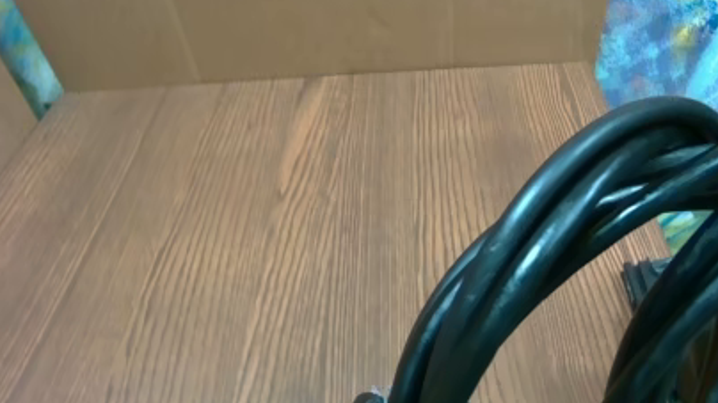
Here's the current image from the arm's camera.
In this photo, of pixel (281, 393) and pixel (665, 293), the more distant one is pixel (281, 393).
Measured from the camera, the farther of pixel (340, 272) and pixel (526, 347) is pixel (340, 272).
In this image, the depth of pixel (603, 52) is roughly 84.0 cm.
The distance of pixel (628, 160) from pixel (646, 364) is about 3.9 cm.
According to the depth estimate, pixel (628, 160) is 8.3 cm from the camera.
